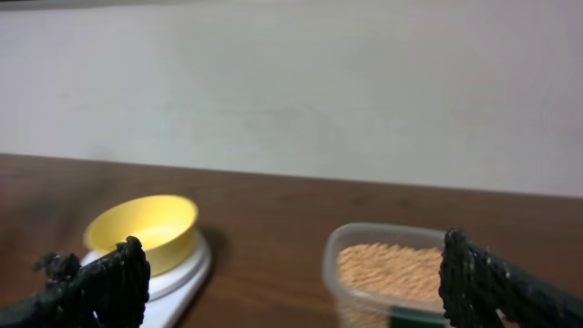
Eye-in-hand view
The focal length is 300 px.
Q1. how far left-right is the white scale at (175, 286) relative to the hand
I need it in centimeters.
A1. 12.5 cm to the left

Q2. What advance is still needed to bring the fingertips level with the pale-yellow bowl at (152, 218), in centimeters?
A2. 25.2 cm

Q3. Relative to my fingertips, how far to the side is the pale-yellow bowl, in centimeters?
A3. 18.2 cm to the left

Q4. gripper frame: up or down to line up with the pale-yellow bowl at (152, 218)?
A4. down

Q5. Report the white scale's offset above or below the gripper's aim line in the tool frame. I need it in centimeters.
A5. 18.5 cm down

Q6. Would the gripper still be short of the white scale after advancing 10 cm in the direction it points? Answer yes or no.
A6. yes

